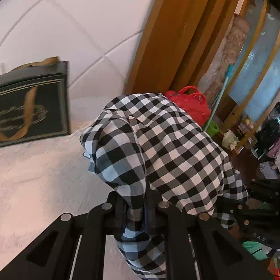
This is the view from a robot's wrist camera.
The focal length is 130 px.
[request] The surface at 61,102 and the black-and-white checked shirt seen at 166,151: distance?
[reply] 21.9 centimetres.
[request] Pick the nearer of the black-and-white checked shirt seen at 166,151 and the red handbag seen at 195,105.
[reply] The black-and-white checked shirt.
[request] How far off is the surface at 61,102 from whoever took this picture?
[reply] 22.5 centimetres.
[request] For the log: distance between the red handbag seen at 195,105 and the surface at 65,203?
[reply] 65.7 centimetres.
[request] Let me know whether the surface at 65,203 is farther from the camera than 12 centimetres.
[reply] Yes.
[request] How far does the camera sit from the surface at 182,169?
[reply] 14.0 centimetres.
[request] What's the distance to the surface at 92,69 from the camera position?
[reply] 47.5 centimetres.
[request] Looking at this photo, what's the depth of the surface at 115,74?
[reply] 54.8 centimetres.
